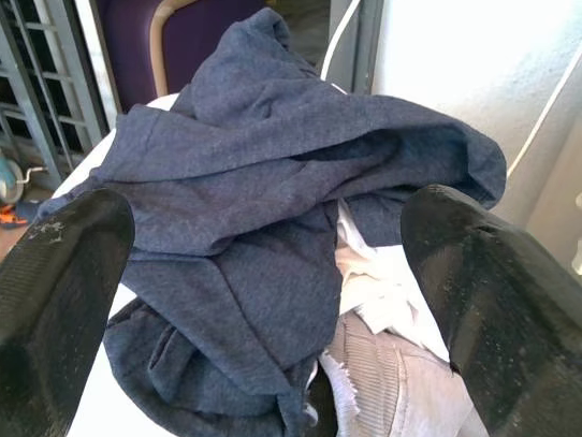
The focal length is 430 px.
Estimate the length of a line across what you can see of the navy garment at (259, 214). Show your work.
Physical size ≈ 15.7 cm
Opposite edges: (119, 383), (359, 95)
Apparent size = √((359 - 119)² + (383 - 95)²) = 375 px
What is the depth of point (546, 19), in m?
0.658
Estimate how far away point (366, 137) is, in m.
0.202
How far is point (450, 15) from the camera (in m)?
0.709
